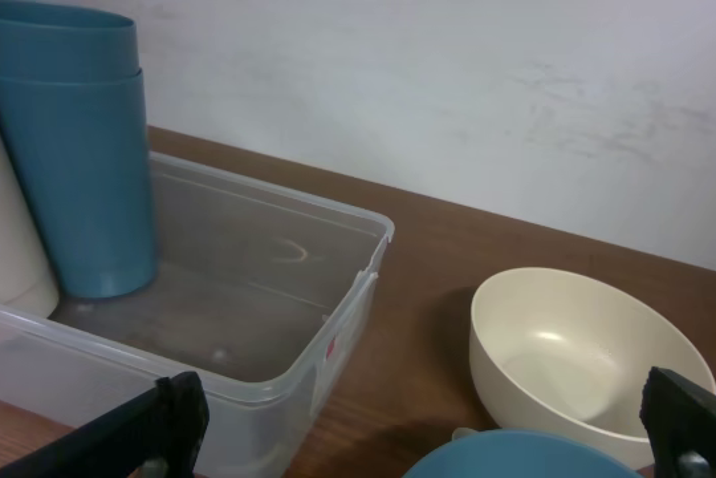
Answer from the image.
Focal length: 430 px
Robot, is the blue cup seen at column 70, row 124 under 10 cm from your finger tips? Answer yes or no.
no
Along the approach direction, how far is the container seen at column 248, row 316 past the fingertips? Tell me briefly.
22.2 cm along the approach axis.
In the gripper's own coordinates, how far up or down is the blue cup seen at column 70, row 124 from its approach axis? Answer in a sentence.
The up/down move of the end effector in its own frame that lines it up with the blue cup seen at column 70, row 124 is 2.5 cm up.
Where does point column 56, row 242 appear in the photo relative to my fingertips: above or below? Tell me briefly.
In the photo, point column 56, row 242 is above the fingertips.
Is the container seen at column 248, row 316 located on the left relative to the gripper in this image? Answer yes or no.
yes
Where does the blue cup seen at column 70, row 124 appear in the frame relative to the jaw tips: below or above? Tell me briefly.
The blue cup seen at column 70, row 124 appears above the jaw tips in the frame.
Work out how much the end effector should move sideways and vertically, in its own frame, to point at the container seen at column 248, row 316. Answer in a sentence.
You'd move 13.8 cm to the left and 13.5 cm down.
